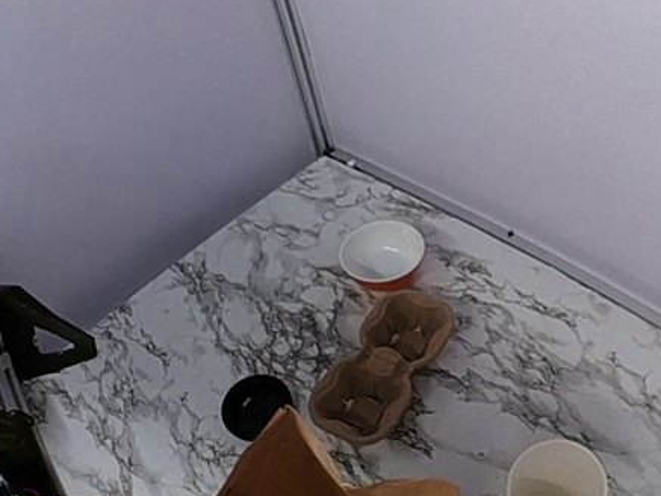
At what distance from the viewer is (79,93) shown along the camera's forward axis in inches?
27.59

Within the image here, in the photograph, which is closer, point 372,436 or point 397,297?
point 372,436

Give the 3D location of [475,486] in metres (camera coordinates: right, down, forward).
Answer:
(0.158, 0.253, 0.506)

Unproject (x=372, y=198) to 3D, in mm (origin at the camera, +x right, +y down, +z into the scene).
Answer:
(72, -84, 885)

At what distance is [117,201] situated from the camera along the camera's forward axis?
81.9 centimetres

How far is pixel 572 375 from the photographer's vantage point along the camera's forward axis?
572mm

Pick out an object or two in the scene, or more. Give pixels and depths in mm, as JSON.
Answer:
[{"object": "red-and-white bowl", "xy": [383, 254], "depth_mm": 750}]

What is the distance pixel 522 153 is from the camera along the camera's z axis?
673mm

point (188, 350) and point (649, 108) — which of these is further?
point (188, 350)

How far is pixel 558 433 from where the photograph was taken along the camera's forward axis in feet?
1.722

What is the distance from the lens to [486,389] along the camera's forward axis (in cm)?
58.7

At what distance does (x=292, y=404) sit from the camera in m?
0.618

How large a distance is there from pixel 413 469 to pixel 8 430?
43.8cm

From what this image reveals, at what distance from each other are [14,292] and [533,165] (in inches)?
24.45

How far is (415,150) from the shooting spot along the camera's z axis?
0.859m

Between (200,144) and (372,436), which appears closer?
(372,436)

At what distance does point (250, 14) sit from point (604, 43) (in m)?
0.587

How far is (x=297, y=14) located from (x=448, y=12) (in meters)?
0.338
